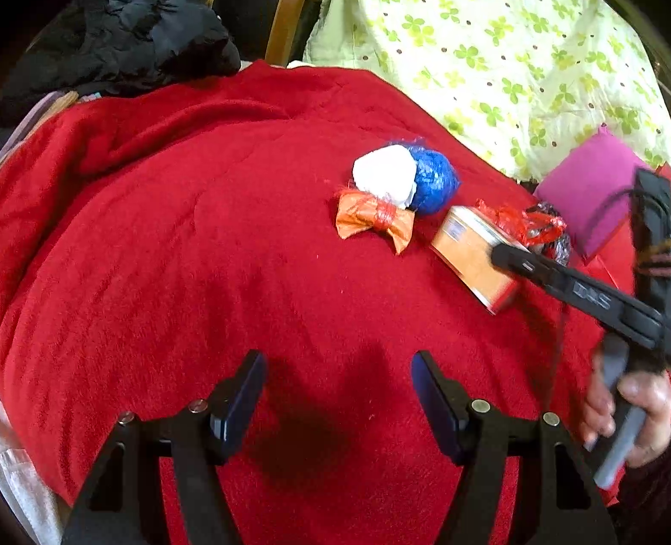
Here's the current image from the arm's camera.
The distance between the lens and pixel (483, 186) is 15.5 in.
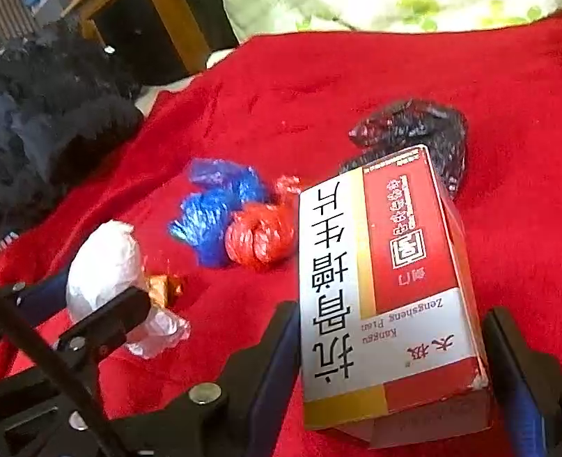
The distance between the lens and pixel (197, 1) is 39.9 in.
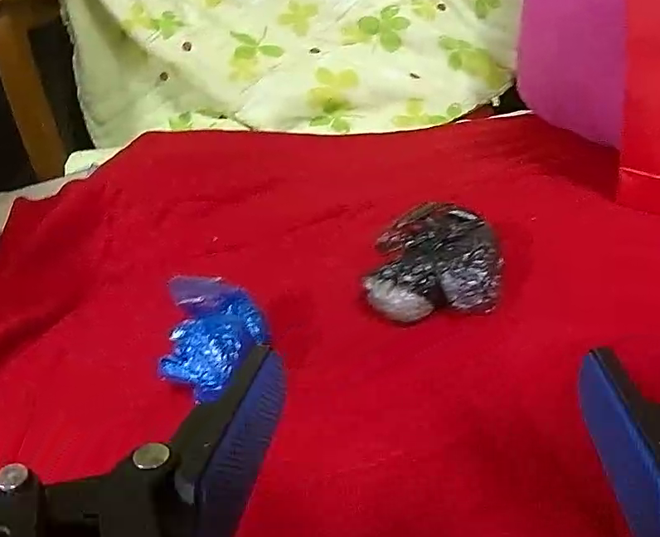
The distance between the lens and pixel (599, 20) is 18.2 in.
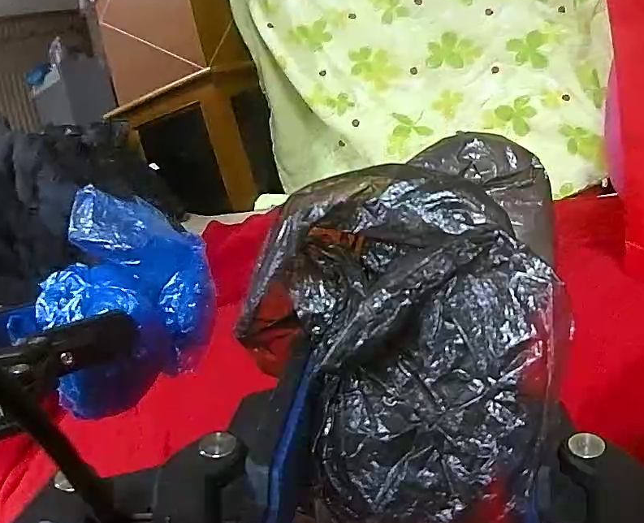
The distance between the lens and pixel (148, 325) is 8.4 in.
